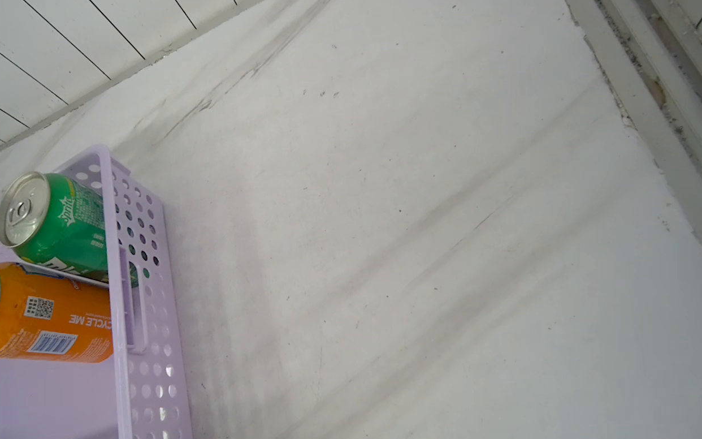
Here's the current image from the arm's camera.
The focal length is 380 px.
[INFO] larger camera distance the spot at (74, 98) or the spot at (393, 131): spot at (74, 98)
[INFO] depth to the spot at (345, 172) (mm): 318
[INFO] camera range to the spot at (496, 371) (mm): 244
[INFO] more distant: the spot at (316, 229) or the spot at (293, 5): spot at (293, 5)
[INFO] lens-to-spot at (116, 110) distance (mm): 427
[INFO] dist the spot at (393, 131) to the spot at (316, 229) (mm): 96
